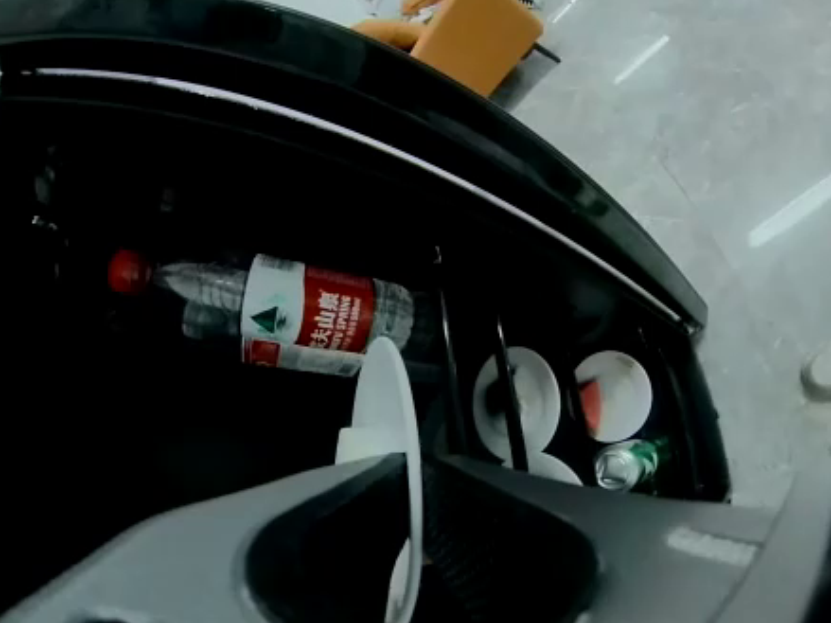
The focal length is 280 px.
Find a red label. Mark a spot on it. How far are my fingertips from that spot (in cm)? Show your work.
Where the fingertips would meet: at (418, 451), depth: about 11.0 cm
Red label: at (339, 303), depth: about 19.8 cm
Ahead = object depth - fingertip depth = 19.8 - 11.0 = 8.8 cm
Right of the fingertips: about -4.9 cm
Down from the fingertips: about -6.5 cm
Straight-line distance = sqrt(ahead^2 + right^2 + down^2) = sqrt(8.8^2 + (-4.9)^2 + (-6.5)^2) = 12.0 cm
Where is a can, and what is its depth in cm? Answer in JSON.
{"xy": [625, 464], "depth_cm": 28.0}
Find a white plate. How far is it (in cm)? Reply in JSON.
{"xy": [536, 387], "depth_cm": 34.9}
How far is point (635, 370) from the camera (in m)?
0.386
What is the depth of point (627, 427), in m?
0.372
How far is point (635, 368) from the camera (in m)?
0.386
